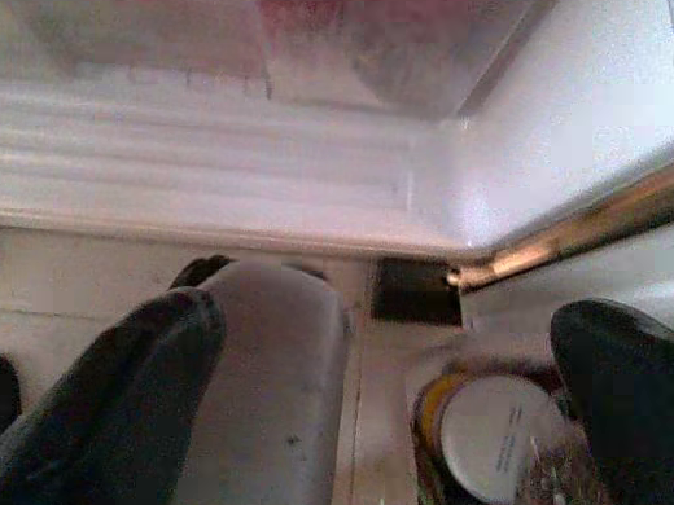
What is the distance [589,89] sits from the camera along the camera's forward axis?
28.3 cm

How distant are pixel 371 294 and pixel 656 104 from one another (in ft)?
1.178

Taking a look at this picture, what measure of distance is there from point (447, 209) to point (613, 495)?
0.398 meters

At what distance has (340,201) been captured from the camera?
0.464 meters

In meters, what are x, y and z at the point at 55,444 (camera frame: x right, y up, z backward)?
(-0.032, -0.022, -0.059)

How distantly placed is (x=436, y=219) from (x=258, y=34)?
212 millimetres

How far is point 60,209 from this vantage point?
0.451 metres

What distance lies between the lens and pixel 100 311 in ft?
1.776

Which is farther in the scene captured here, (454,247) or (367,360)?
(367,360)

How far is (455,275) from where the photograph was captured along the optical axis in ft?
1.589

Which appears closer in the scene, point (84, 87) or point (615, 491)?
point (615, 491)

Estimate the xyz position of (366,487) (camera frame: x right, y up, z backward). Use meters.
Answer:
(0.032, -0.251, -0.550)

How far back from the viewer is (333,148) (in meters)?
0.468

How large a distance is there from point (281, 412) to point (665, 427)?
0.075 metres

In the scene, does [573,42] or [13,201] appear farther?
[13,201]

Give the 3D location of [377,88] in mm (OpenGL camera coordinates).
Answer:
(35, 138, -442)

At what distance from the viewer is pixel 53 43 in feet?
1.369

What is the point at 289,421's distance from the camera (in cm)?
11.6

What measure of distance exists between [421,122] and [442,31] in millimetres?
122

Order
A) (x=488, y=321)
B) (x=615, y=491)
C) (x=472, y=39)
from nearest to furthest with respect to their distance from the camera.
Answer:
(x=615, y=491), (x=472, y=39), (x=488, y=321)

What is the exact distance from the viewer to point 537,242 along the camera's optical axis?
37.0cm

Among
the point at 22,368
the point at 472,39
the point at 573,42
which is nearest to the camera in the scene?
the point at 573,42

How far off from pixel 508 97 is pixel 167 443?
0.372 meters
